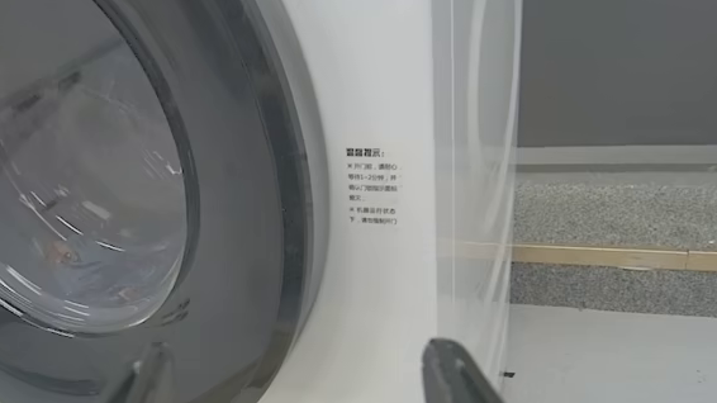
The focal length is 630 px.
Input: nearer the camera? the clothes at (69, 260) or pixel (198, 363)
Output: pixel (198, 363)
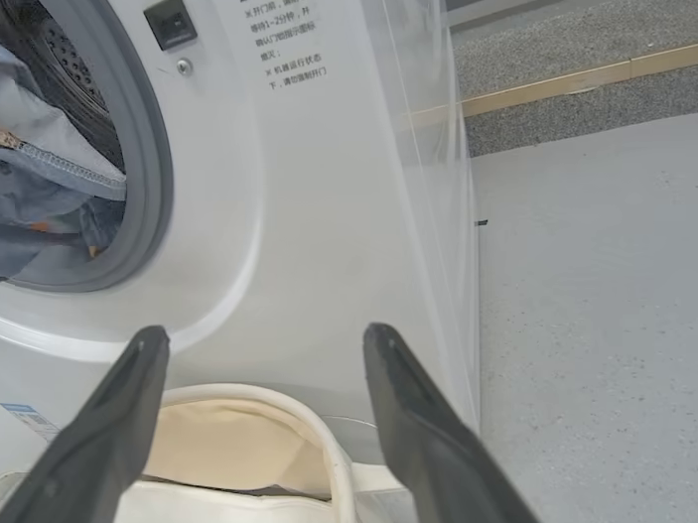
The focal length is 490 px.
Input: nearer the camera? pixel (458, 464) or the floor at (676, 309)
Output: pixel (458, 464)
